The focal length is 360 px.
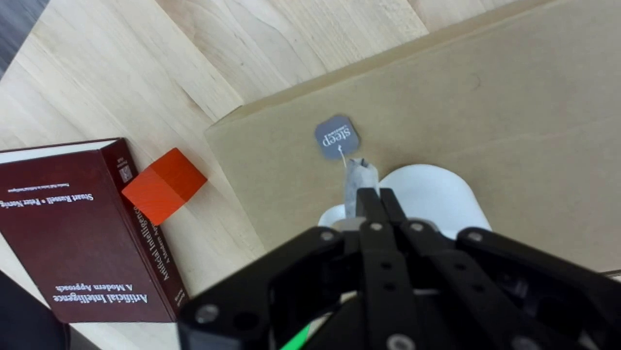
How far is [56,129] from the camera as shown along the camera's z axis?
40.4 cm

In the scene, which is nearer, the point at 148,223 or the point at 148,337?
the point at 148,223

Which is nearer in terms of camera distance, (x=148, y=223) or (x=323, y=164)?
(x=323, y=164)

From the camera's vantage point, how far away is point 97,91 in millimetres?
374

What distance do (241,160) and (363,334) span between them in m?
0.217

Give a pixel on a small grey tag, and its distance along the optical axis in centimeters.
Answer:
(338, 137), 25.8 centimeters

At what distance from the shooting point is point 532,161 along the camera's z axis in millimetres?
244

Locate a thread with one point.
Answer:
(343, 157)

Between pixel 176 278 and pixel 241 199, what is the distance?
227mm

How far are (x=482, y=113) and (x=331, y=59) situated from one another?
0.142 metres

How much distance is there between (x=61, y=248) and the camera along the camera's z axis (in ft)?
1.413

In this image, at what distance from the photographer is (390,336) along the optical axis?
0.232ft

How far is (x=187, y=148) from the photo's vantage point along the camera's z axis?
0.385m

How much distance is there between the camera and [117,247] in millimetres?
414

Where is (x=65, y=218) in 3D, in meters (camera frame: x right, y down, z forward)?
(-0.284, 0.050, 0.410)

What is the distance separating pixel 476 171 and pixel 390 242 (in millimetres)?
166

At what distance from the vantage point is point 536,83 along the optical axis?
0.222 metres

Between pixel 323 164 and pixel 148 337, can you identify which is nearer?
pixel 323 164

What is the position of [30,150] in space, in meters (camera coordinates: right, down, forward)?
(-0.325, -0.029, 0.411)
